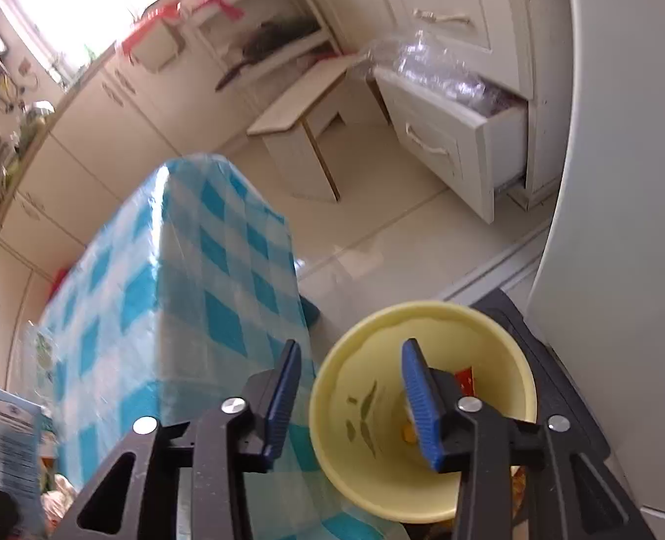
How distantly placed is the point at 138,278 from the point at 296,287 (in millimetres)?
319

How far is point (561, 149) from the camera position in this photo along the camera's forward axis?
38.6 centimetres

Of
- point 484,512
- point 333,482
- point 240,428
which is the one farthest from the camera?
point 333,482

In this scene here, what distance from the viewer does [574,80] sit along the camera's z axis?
0.349 feet

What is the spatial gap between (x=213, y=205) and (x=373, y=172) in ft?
1.656

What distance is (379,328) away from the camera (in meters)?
0.311

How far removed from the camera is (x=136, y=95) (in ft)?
2.756

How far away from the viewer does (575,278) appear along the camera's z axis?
21.9 cm

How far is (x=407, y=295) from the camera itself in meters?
0.579

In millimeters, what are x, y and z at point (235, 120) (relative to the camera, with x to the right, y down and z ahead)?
(-409, -614, 1098)

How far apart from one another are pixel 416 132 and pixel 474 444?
1.890 ft

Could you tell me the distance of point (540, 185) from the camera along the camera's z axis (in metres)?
0.449

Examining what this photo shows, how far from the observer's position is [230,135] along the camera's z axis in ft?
3.738

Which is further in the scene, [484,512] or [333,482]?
[333,482]

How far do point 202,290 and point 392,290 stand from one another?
41.3 centimetres

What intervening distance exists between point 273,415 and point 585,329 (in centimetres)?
33.3

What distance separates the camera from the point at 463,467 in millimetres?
60

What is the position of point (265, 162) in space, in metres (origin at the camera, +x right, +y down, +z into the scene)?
(-0.252, -0.401, 1.062)

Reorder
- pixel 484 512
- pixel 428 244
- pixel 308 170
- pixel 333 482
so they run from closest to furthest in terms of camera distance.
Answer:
pixel 484 512
pixel 333 482
pixel 428 244
pixel 308 170

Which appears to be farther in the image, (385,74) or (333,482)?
(385,74)

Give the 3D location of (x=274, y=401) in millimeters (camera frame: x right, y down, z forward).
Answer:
(-17, 38, 81)

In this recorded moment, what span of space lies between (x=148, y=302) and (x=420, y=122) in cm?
50.2

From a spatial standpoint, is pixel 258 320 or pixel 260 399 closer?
pixel 260 399
